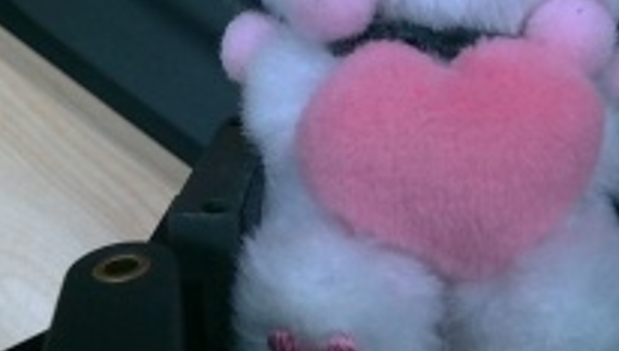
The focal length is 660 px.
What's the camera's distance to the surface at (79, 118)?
It's roughly 0.318 m from the lens.
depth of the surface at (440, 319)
I'd say 0.068 m.
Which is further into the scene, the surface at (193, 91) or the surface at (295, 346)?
It's the surface at (193, 91).
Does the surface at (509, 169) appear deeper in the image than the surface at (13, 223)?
No.
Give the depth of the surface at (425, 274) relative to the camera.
The surface at (425, 274) sits about 0.068 m away.
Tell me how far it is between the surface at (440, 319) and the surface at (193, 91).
They're about 0.261 m apart.
